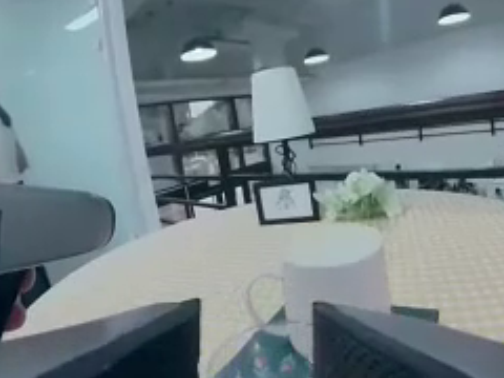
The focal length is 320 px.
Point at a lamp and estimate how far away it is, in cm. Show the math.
Location: (284, 120)
Edges: (253, 121), (311, 121)
Apparent size = 311 - 253 = 58 px
Actual size ~ 14.2 cm
Depth = focal length * actual size / apparent size = 320 * 14.2 / 58 = 78.3 cm
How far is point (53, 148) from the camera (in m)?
1.816
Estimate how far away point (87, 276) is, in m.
0.609
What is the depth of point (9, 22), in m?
1.610
